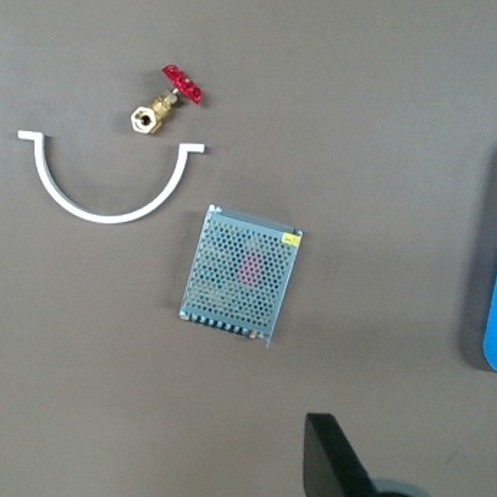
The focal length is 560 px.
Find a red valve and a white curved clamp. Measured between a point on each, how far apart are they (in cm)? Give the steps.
Red valve: at (185, 85), depth: about 56.2 cm
White curved clamp: at (187, 147), depth: about 58.8 cm
Gap in the image plane: about 5.9 cm
Depth gap = 58.8 - 56.2 = 2.6 cm
Total distance = sqrt(gap in the image plane^2 + depth gap^2) = sqrt(5.9^2 + 2.6^2) = 6.4 cm
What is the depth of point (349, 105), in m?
0.601
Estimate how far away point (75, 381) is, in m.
0.641
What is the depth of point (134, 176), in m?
0.615
